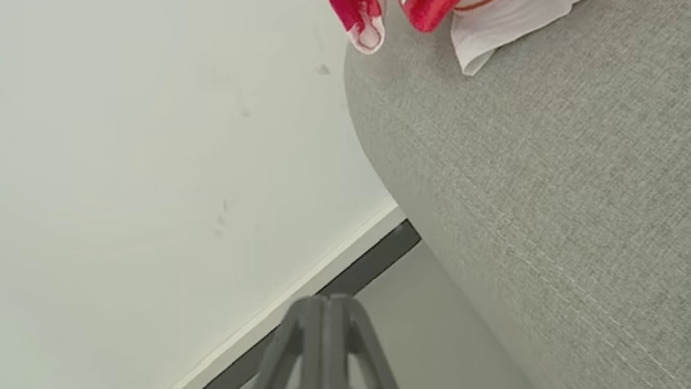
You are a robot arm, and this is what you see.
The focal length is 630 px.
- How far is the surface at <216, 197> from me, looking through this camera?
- Roughly 69.9 cm
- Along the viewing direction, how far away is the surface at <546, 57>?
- Roughly 29.3 cm
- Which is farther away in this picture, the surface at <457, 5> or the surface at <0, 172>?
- The surface at <0, 172>
